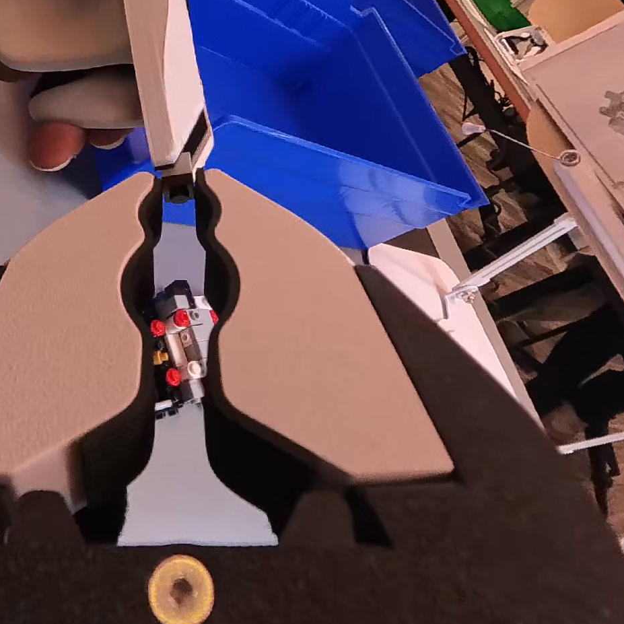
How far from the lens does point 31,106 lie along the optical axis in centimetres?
16.0

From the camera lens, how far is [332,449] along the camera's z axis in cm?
7.3

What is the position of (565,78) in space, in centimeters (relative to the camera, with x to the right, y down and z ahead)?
(18.5, -18.3, 44.3)

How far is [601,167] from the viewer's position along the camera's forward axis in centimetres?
41.1

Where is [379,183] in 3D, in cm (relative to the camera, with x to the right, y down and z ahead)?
(3.6, -8.0, 33.3)

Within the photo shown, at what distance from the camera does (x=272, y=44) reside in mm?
458

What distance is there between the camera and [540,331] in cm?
292.7

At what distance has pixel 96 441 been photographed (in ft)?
0.220

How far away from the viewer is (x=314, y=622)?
0.055 meters

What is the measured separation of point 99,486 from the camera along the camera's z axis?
7.2cm

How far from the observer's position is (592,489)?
103.77 inches
